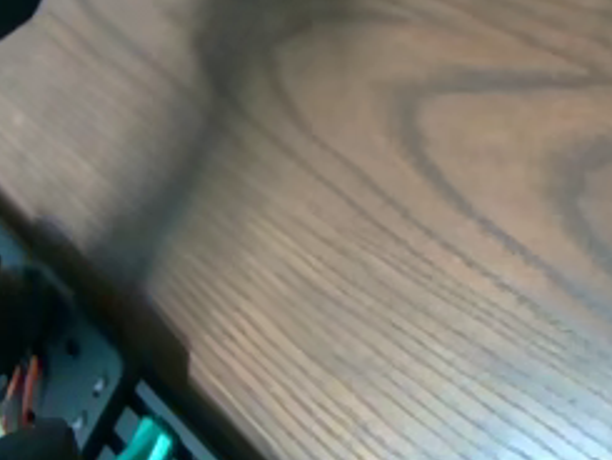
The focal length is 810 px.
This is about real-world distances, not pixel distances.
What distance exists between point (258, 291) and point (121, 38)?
0.24 meters

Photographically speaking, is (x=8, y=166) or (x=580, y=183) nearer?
(x=580, y=183)

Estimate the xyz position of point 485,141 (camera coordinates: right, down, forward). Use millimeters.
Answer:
(73, -36, 321)

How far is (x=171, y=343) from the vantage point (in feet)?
1.38

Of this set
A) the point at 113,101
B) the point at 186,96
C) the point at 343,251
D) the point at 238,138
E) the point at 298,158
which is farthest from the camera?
the point at 113,101

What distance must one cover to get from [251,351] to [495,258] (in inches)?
5.10

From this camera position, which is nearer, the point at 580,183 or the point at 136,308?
the point at 580,183

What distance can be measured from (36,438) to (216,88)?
0.38 meters

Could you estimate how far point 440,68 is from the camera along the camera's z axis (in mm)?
351

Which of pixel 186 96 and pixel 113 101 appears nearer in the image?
pixel 186 96

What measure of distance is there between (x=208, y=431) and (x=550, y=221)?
17.8 cm

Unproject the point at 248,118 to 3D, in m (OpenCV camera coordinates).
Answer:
(-0.028, -0.058, 0.434)

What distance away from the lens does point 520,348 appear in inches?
11.17

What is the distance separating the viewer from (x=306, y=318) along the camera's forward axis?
362mm

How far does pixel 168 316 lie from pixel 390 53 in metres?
0.17

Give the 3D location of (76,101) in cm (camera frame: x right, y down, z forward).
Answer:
(-14.7, -8.6, 56.7)

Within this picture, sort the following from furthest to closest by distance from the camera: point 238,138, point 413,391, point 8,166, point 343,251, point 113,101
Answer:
1. point 8,166
2. point 113,101
3. point 238,138
4. point 343,251
5. point 413,391

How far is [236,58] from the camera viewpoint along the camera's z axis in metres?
0.46

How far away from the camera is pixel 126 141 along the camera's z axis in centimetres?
50.9

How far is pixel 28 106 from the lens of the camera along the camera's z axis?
2.011 ft

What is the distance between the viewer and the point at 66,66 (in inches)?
23.37

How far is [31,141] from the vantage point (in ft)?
1.94

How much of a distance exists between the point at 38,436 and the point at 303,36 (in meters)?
0.35
